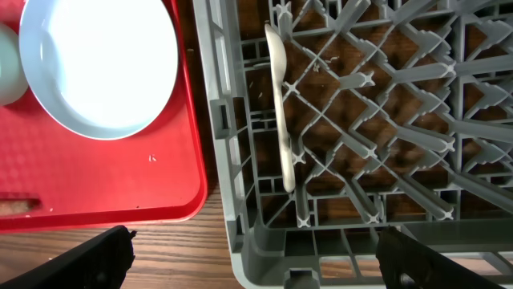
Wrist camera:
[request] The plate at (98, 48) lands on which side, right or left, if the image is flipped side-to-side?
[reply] Right
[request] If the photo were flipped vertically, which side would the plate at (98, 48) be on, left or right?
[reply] Left
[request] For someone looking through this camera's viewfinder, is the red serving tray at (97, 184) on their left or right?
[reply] Left
